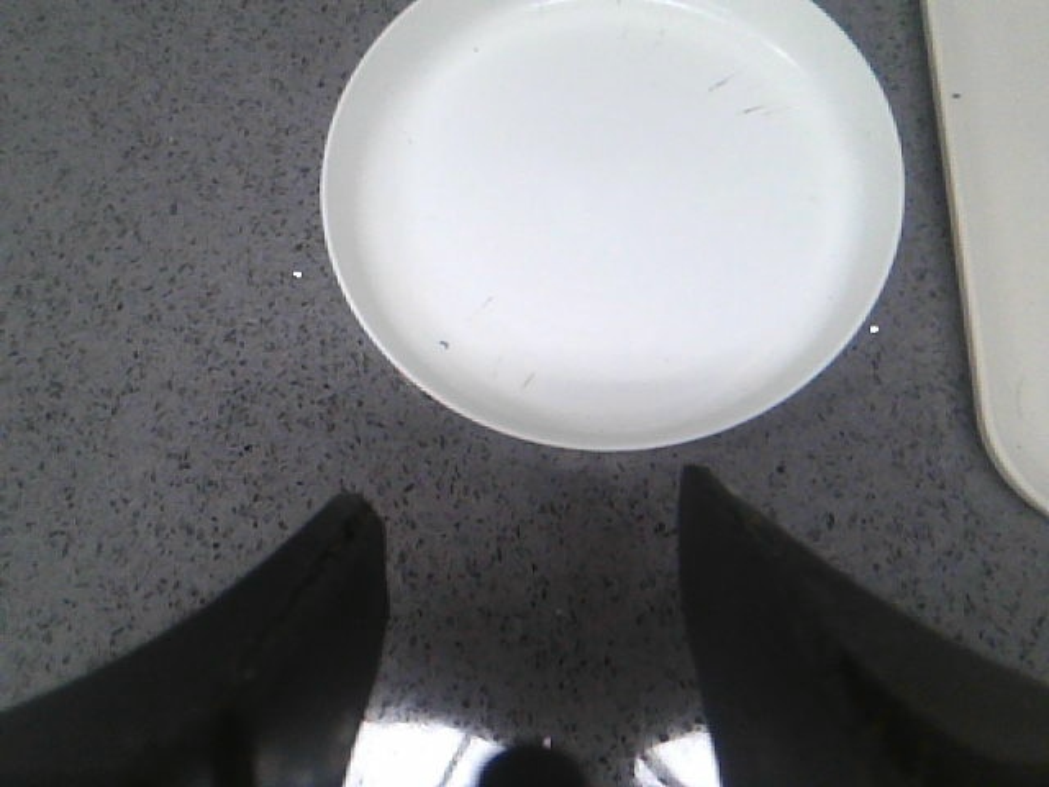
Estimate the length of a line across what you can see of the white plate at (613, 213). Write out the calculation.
True size ≈ 17.8 cm
Edge pixels: (325, 224), (899, 224)
Apparent size = 899 - 325 = 574 px
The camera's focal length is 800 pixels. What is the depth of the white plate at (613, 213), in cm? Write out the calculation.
Depth = focal length × true size / apparent size = 800 × 17.8 / 574 = 24.8 cm
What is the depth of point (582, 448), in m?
0.227
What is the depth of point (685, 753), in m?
0.220
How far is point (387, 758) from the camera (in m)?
0.226
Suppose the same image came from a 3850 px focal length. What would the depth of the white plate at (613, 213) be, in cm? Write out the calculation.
Depth = focal length × true size / apparent size = 3850 × 17.8 / 574 = 119.4 cm
